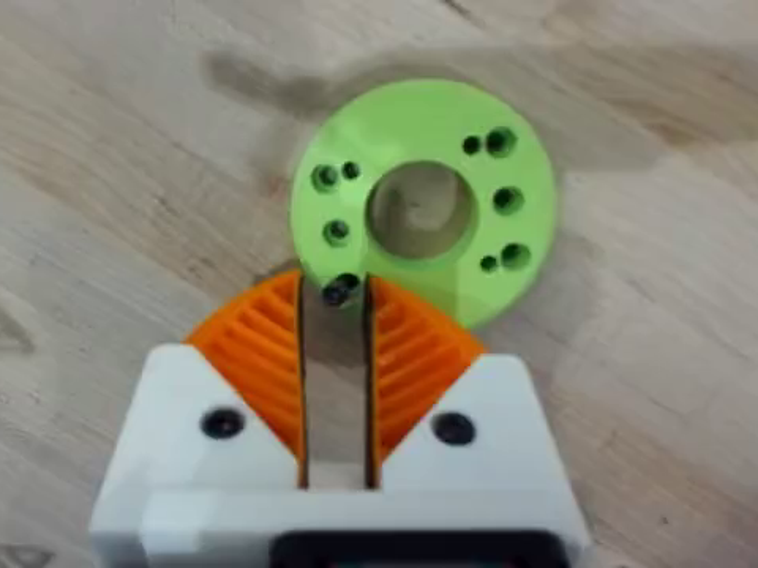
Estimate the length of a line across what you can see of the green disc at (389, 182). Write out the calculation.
Physical size ≈ 8.7 cm
Opposite edges: (301, 158), (553, 229)
Size in pixels = √((553 - 301)² + (229 - 158)²) = 262 px
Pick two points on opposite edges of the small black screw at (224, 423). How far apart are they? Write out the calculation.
Physical size ≈ 1.0 cm
Opposite edges: (201, 423), (243, 423)
Size in pixels = 243 - 201 = 42 px
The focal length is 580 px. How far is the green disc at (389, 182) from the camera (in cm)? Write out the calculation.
Depth = focal length · physical size / size in pixels = 580 · 8.7 / 262 = 19.3 cm
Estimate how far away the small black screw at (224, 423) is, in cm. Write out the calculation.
Depth = focal length · physical size / size in pixels = 580 · 1.0 / 42 = 13.8 cm
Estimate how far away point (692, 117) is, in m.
0.197
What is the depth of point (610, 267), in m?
0.212
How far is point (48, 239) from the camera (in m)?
0.231
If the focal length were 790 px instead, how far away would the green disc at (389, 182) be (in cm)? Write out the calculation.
Depth = focal length · physical size / size in pixels = 790 · 8.7 / 262 = 26.2 cm
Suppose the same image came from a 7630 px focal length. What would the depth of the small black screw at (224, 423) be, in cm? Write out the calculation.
Depth = focal length · physical size / size in pixels = 7630 · 1.0 / 42 = 181.7 cm
